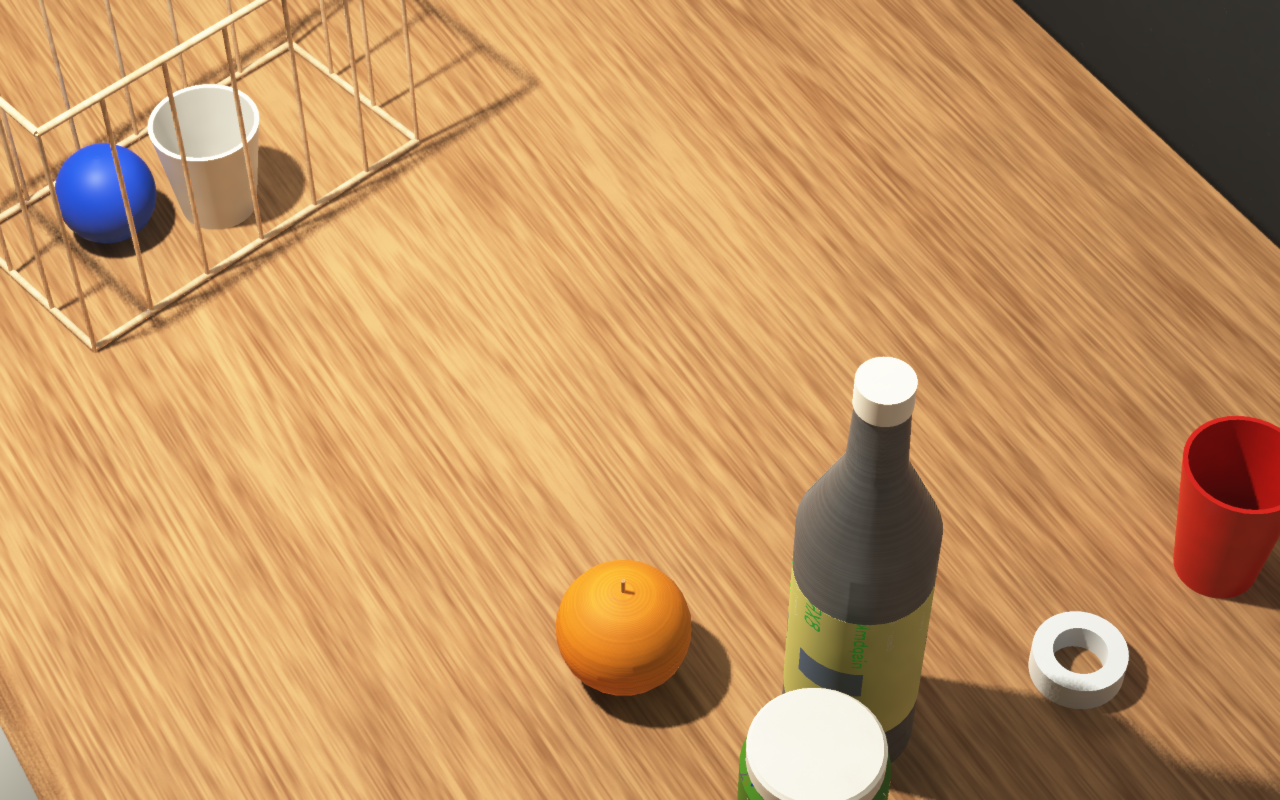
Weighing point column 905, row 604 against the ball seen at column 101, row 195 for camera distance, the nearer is point column 905, row 604.
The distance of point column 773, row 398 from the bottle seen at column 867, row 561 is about 34 centimetres.
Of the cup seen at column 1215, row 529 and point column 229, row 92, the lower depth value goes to the cup seen at column 1215, row 529.
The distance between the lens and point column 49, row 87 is 173 centimetres.
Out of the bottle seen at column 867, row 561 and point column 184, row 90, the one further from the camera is point column 184, row 90.
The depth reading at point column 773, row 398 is 154 centimetres.
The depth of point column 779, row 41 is 176 centimetres.
